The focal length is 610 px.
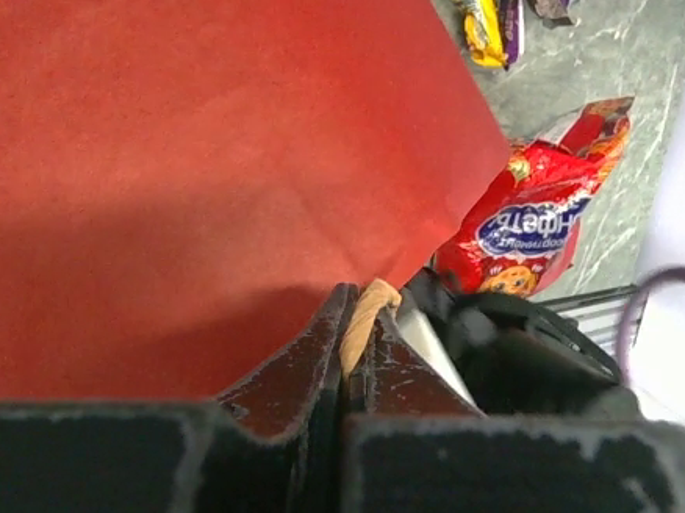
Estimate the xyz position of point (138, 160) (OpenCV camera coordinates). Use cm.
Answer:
(-5.1, -2.4, 15.6)

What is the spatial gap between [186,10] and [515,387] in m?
0.179

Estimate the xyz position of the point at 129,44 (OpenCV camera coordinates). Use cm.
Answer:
(-5.3, -5.3, 15.3)

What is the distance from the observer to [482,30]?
48.0cm

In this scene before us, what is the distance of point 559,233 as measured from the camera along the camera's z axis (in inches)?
21.04

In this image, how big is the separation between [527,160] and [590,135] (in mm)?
103

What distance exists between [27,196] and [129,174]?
2.3 cm

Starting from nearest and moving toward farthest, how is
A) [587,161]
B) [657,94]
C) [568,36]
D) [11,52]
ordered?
1. [11,52]
2. [587,161]
3. [568,36]
4. [657,94]

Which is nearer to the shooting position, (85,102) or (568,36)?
(85,102)

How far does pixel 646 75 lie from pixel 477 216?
0.375 m

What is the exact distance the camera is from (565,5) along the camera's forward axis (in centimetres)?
50.7

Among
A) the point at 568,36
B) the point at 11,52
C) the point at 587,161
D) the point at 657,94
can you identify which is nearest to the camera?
the point at 11,52

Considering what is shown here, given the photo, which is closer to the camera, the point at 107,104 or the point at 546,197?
the point at 107,104

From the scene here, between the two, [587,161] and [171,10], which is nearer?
[171,10]

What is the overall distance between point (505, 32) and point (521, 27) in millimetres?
13

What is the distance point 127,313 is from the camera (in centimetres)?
15.6

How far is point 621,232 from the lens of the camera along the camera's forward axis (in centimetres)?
79.7

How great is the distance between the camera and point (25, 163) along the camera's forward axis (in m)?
0.144

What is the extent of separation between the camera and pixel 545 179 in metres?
0.481

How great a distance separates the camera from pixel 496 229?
20.52 inches

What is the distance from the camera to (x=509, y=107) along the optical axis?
1.906 feet

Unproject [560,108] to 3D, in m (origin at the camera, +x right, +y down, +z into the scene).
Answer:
(0.233, -0.158, 0.631)

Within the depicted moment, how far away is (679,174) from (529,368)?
2.436 feet
